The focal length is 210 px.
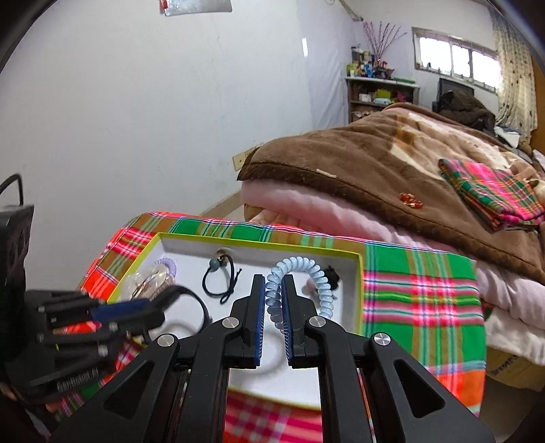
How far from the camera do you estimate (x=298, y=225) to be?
416mm

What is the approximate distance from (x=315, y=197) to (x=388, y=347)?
0.325m

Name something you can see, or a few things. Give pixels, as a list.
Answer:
- pale blue coil tie (307, 276)

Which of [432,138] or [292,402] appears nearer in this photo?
[292,402]

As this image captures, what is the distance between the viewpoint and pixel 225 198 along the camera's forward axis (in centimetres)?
119.1

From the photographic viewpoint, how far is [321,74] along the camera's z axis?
1.353 m

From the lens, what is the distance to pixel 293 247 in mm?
224

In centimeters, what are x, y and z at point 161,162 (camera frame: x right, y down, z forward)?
(-49.9, -30.6, 83.5)

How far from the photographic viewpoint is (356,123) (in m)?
0.625

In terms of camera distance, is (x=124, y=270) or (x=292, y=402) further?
(x=124, y=270)

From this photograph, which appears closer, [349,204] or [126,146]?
[349,204]

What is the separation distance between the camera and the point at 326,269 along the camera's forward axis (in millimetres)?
213

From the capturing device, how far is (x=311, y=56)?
119.6cm

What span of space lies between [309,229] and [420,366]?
0.359 m

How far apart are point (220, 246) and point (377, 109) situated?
7.179 feet

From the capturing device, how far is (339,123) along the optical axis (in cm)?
179.4

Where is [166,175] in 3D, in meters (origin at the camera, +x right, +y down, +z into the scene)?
(-0.491, -0.251, 0.881)

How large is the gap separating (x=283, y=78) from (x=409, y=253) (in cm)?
136.2
